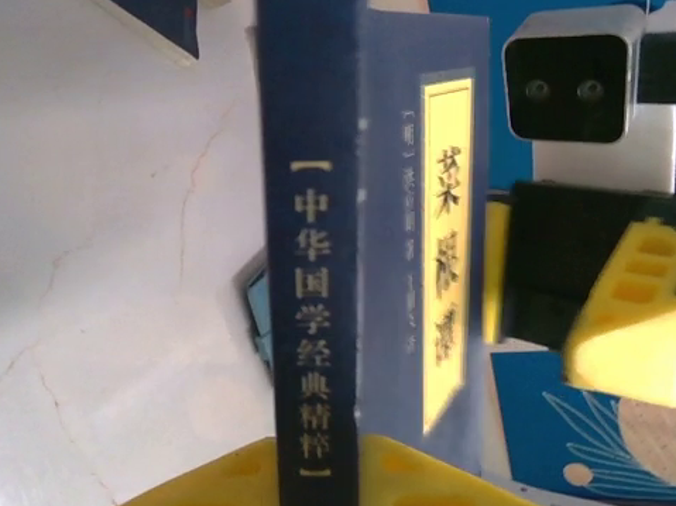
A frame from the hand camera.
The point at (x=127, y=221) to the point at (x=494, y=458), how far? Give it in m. 0.634 m
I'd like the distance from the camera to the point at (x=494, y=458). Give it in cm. 77.6 cm
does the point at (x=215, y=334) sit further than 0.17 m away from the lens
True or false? true
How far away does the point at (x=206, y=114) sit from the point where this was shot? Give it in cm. 43.6 cm
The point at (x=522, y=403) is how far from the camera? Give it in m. 0.740 m
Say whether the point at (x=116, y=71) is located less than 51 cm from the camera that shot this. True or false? true
